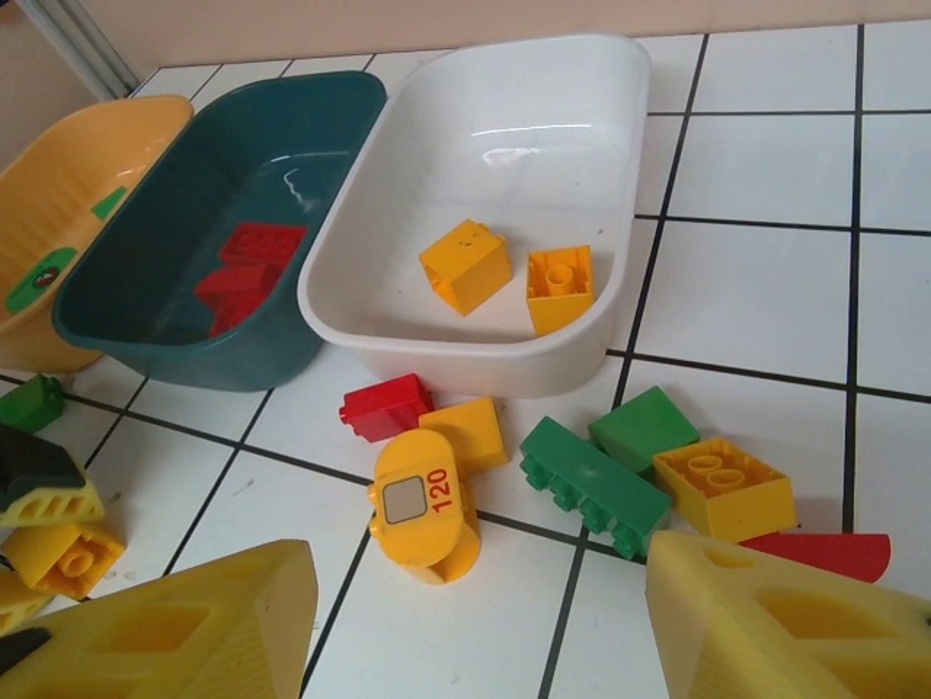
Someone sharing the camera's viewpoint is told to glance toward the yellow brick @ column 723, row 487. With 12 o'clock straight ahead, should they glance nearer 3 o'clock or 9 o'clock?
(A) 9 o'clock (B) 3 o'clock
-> B
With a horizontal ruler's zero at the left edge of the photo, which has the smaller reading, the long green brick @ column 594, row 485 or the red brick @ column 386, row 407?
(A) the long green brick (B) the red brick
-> B
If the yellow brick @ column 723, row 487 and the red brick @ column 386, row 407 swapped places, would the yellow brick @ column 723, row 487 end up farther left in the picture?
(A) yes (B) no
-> A
